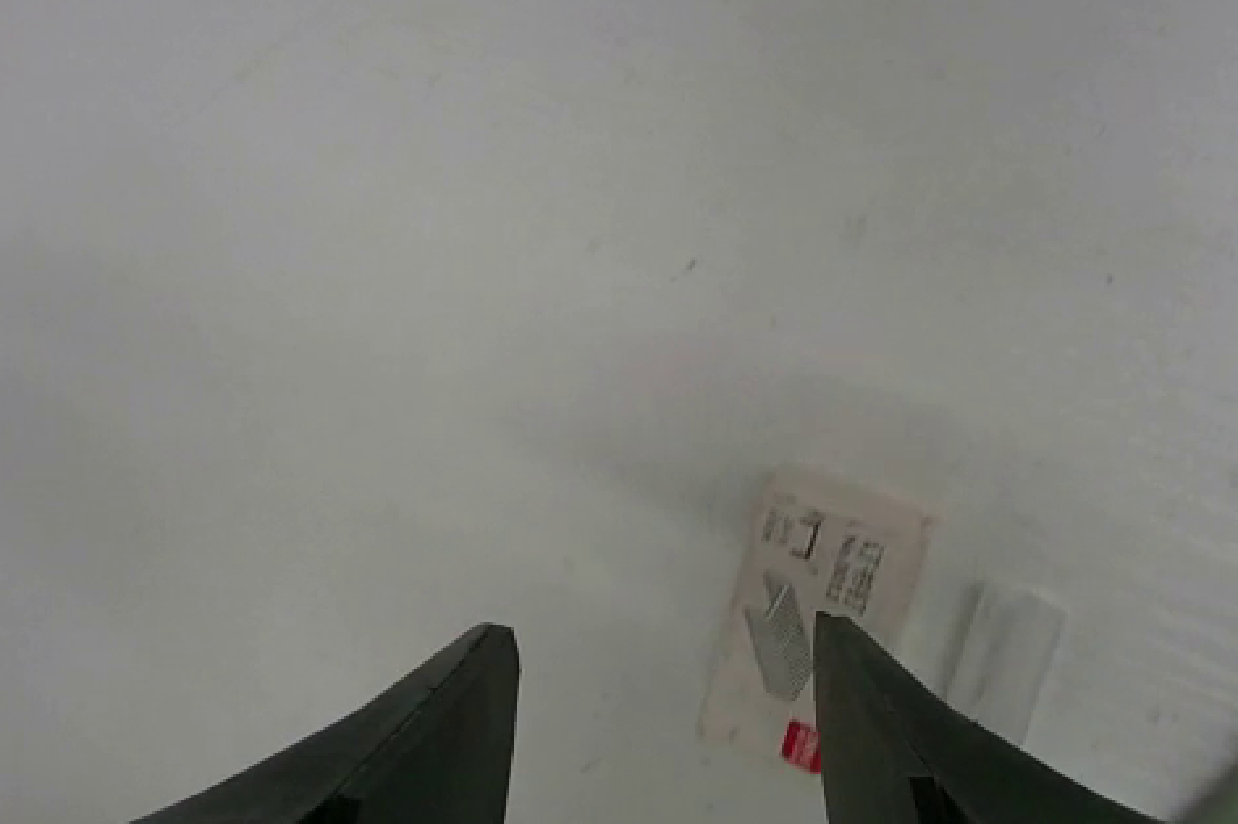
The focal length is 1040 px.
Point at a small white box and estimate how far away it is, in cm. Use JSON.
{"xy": [832, 547], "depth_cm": 19.8}
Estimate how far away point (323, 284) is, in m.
0.245
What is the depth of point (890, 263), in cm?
18.9
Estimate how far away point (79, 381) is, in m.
0.287
